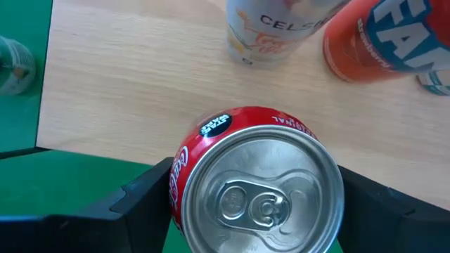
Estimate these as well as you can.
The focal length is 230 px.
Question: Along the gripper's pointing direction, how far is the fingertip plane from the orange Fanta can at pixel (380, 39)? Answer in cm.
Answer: 3.5cm

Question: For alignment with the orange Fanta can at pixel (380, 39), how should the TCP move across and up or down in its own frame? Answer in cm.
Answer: right by 7.2cm, then up by 5.9cm

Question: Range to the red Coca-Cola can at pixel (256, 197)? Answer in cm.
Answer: 7.5cm

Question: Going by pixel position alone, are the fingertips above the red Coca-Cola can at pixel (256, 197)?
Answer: yes

